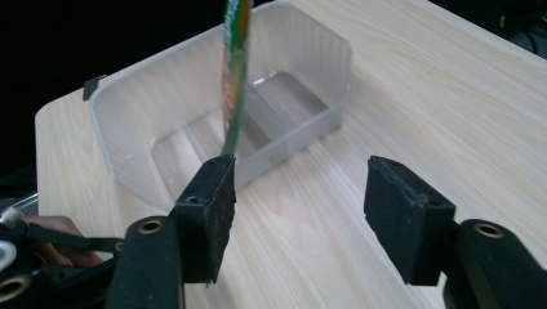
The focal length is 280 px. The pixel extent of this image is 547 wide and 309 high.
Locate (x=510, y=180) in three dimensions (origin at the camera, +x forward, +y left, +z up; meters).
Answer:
(0.259, -0.221, -0.025)

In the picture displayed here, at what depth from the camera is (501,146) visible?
11.00 inches

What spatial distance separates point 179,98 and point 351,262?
255 millimetres

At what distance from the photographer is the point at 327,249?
9.90 inches

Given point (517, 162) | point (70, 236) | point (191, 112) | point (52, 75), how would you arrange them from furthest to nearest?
point (52, 75) → point (191, 112) → point (517, 162) → point (70, 236)

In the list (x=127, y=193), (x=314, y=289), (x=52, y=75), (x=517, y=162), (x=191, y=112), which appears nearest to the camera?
(x=314, y=289)

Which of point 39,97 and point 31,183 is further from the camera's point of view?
point 31,183

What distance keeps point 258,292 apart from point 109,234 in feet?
0.558

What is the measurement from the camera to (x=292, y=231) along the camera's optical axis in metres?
0.265

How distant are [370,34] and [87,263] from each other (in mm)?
425

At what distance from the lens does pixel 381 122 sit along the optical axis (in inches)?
12.52

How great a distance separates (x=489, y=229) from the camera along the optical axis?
0.218ft

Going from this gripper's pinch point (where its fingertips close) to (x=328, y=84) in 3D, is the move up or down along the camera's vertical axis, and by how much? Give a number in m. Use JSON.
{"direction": "up", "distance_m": 0.088}

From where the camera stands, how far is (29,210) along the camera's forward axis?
1.105 meters

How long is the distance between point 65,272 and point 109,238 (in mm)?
27

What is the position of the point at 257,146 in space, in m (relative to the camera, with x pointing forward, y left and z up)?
(0.327, 0.018, 0.010)

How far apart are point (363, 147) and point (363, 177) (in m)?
0.037

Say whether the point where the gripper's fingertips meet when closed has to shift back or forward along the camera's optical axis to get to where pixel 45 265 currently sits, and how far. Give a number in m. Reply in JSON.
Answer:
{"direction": "forward", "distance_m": 0.049}

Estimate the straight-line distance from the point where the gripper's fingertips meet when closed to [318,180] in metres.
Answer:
0.183

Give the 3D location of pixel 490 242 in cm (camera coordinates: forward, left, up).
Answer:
(6.2, -4.8, -2.0)

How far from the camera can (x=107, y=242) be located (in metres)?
0.177

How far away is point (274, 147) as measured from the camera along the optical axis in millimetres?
263

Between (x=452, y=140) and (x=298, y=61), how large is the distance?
0.198m

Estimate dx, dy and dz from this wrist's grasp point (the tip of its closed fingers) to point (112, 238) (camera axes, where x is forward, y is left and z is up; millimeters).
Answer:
(68, 113, -48)

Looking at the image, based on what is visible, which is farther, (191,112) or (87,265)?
(191,112)

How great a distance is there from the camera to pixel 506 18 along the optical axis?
47.25 inches

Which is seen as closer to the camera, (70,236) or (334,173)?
(70,236)
